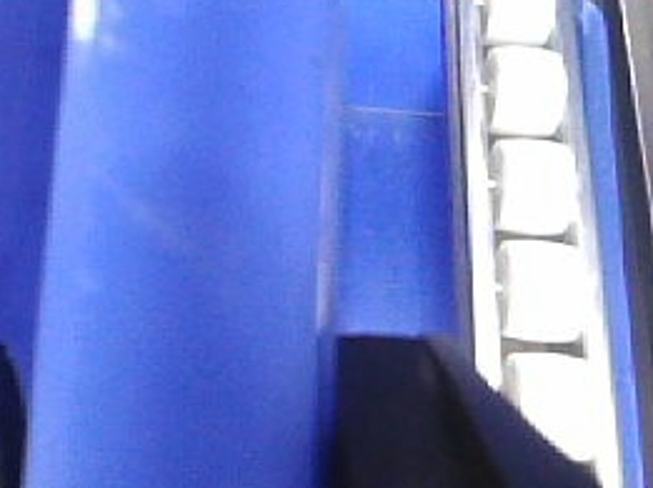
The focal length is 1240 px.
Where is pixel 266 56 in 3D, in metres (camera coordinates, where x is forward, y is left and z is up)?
(0.097, 0.005, 0.015)

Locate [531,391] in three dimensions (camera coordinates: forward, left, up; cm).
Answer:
(39.3, -6.0, -4.3)

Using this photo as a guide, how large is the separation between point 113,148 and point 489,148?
0.343 meters

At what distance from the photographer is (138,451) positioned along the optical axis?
0.091m

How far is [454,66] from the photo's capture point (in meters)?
0.444

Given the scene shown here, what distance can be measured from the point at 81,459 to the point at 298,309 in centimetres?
1.9

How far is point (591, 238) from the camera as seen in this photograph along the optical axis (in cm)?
42.0

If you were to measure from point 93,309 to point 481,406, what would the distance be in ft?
0.106

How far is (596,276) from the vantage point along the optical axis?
418mm

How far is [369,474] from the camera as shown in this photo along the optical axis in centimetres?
9.7

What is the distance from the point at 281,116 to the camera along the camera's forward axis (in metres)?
0.097

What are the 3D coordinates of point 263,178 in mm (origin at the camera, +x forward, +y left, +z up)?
(95, 5, 5)

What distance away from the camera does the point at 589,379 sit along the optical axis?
398mm

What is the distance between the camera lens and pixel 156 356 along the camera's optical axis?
0.301ft

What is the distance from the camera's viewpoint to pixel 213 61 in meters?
0.096
